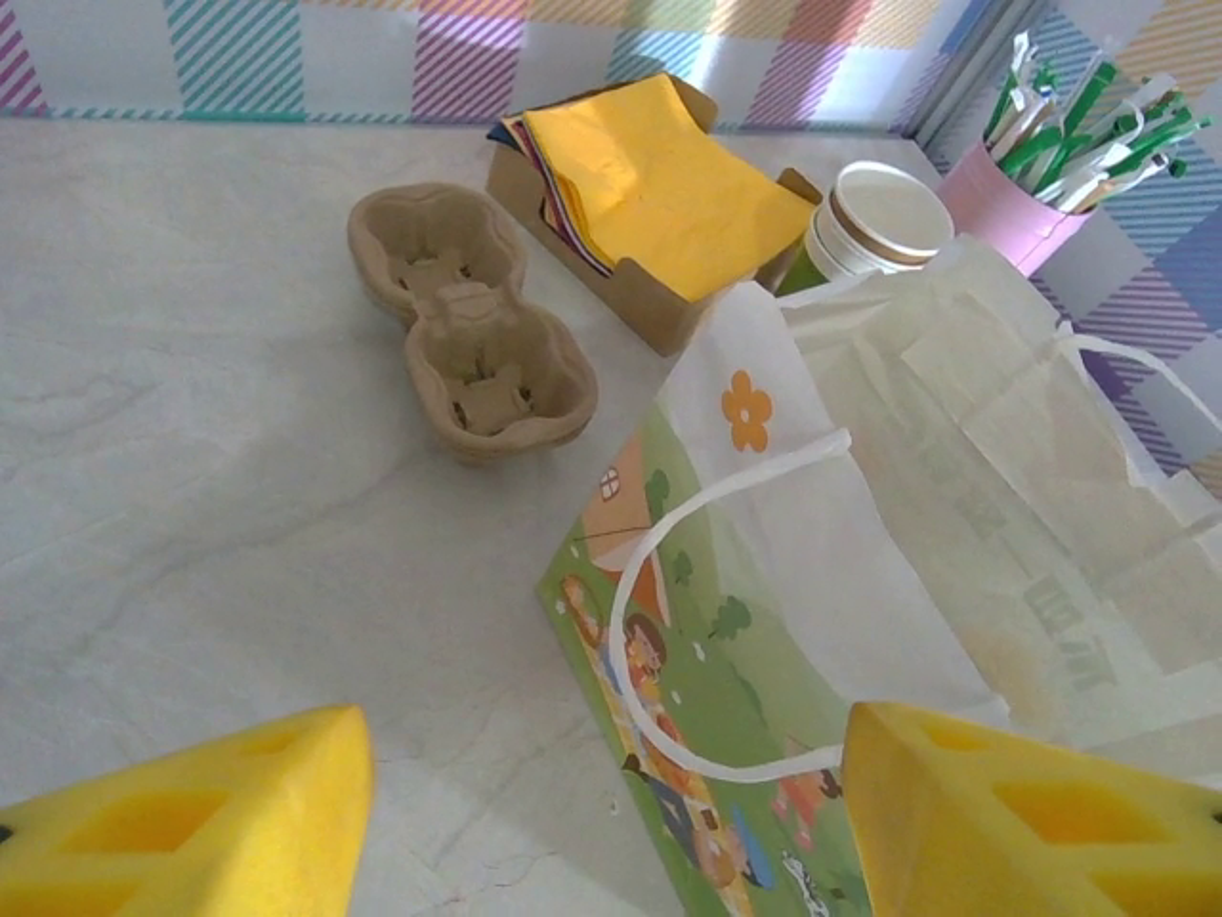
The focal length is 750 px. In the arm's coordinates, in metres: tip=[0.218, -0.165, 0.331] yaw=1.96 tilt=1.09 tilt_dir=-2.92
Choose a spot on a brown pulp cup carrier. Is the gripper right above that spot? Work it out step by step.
Brown pulp cup carrier: pixel (503, 377)
Spot straight below the gripper: (397, 914)
Offset right in the picture ≈ 0.022 m
Offset up in the picture ≈ 0.303 m
Picture right, in the arm's axes = (cos(yaw), sin(yaw)) = (cos(1.96), sin(1.96)) = (-0.379, 0.925)
Picture up, in the arm's axes = (-sin(yaw), cos(yaw)) = (-0.925, -0.379)
Move = offset right * picture right + offset up * picture up = 0.022 * (-0.379, 0.925) + 0.303 * (-0.925, -0.379) = (-0.289, -0.094) m
Target = tip + move = (0.218, -0.165) + (-0.289, -0.094) = (-0.071, -0.259) m
Distance to move = sqrt((-0.289)^2 + (-0.094)^2) = 0.304 m
Lined up (within 0.02 m)? 0.304 >= 0.02, so no
